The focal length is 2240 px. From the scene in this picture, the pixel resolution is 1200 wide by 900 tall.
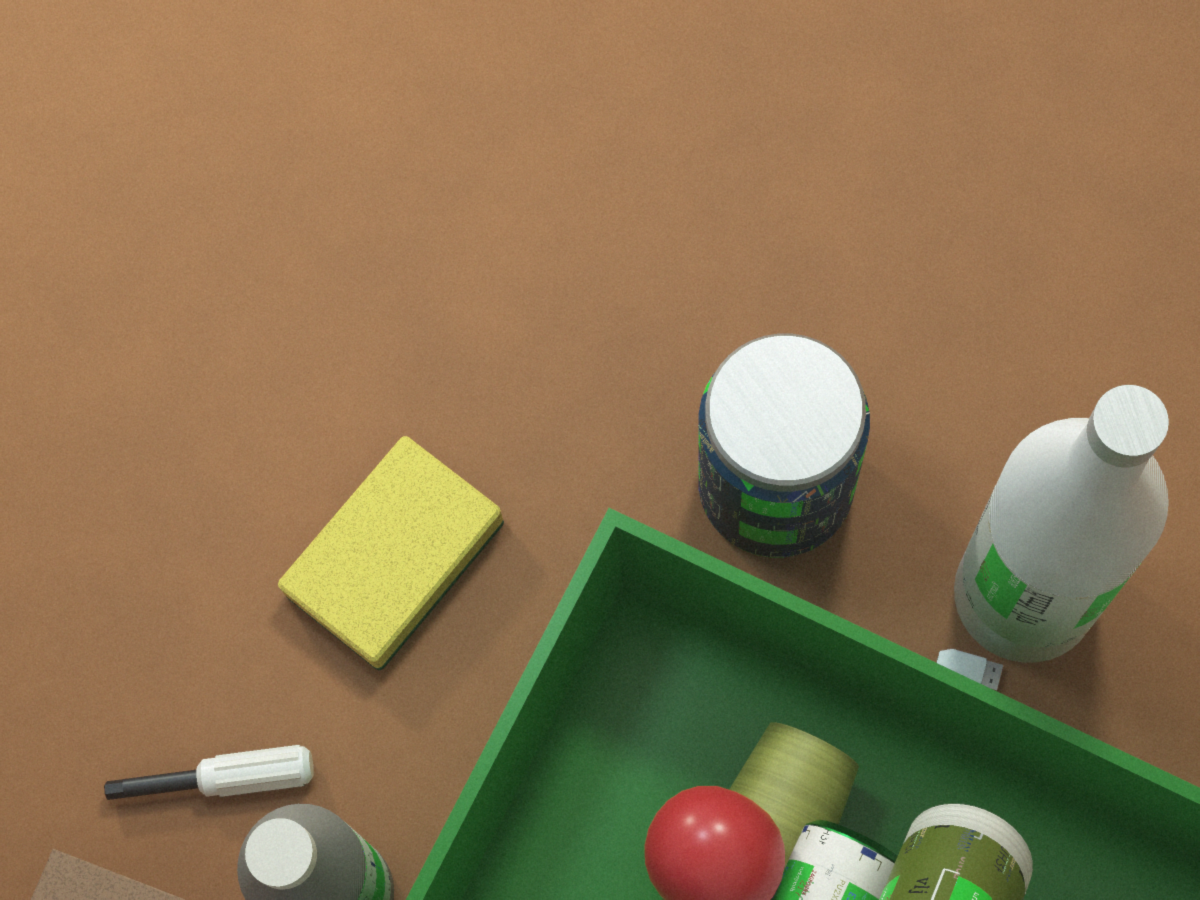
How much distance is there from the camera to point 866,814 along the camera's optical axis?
3.800 feet

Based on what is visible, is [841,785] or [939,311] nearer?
[841,785]

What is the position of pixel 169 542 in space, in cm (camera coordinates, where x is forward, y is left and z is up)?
(122.0, 23.5, -5.0)

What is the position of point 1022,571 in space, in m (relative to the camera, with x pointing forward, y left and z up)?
(1.032, -0.195, -0.056)

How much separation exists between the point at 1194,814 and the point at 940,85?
0.449 meters

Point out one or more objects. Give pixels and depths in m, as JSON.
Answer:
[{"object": "screwdriver", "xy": [226, 775], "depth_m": 1.161}]

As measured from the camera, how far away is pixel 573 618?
109.2 cm

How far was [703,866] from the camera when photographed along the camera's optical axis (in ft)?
3.363

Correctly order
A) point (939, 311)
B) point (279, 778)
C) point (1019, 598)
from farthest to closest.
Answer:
point (939, 311)
point (279, 778)
point (1019, 598)

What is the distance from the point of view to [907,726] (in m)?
1.171

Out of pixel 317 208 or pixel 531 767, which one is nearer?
pixel 531 767

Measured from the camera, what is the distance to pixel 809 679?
118.0 centimetres

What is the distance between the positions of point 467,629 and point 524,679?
0.448 ft

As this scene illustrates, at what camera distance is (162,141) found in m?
1.290

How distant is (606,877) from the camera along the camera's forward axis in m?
1.154

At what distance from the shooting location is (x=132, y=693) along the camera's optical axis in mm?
1196

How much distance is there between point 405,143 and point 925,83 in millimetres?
300

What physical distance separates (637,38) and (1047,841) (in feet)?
1.668
